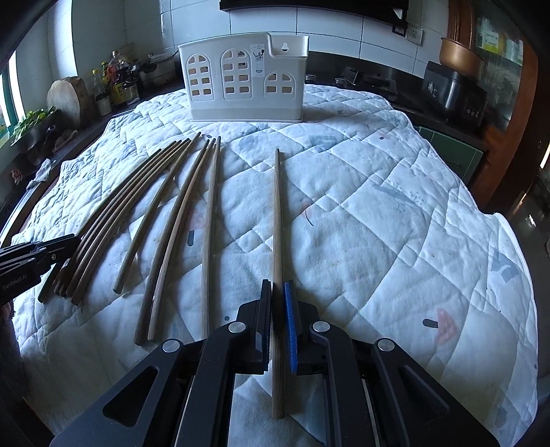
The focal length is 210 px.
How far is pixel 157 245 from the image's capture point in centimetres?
14.7

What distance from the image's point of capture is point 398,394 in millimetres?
39

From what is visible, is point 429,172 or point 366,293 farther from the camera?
point 429,172

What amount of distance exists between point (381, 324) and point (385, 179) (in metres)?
0.16

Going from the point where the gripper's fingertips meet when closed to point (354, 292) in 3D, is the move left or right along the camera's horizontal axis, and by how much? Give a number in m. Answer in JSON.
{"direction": "right", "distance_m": 0.051}

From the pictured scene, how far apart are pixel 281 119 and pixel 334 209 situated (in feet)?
0.65

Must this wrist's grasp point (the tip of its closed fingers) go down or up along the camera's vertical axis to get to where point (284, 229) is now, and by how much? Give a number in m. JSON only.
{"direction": "up", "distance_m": 0.040}

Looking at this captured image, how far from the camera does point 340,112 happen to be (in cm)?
33.4

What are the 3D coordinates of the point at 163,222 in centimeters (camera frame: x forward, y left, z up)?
(16.1, 9.3, 0.9)

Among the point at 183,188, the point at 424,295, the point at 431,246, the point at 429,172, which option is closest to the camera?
the point at 424,295

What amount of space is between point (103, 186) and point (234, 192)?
190 millimetres

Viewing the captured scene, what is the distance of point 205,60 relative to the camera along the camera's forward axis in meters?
0.22

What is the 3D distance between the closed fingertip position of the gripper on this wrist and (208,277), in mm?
44

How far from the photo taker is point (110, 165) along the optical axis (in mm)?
237

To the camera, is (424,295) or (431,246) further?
(431,246)

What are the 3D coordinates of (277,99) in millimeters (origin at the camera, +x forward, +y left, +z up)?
(265, -5, 197)

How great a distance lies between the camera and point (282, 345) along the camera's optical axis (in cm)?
10.5

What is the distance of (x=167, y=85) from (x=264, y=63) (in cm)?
90.1

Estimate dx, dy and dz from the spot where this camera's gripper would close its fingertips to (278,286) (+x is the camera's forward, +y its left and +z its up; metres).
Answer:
(-0.006, -0.002, 0.005)

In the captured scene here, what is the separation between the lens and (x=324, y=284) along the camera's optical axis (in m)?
0.13

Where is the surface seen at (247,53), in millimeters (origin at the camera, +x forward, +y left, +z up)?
(208, 36, 246)

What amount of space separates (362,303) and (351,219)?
0.07 m

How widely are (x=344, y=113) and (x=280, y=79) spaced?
0.15 metres

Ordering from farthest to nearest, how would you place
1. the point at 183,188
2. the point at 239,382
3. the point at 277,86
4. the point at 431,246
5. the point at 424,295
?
1. the point at 277,86
2. the point at 183,188
3. the point at 431,246
4. the point at 424,295
5. the point at 239,382

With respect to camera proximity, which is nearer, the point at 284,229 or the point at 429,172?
the point at 284,229

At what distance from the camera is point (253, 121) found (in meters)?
0.29

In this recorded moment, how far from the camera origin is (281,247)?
14.6 cm
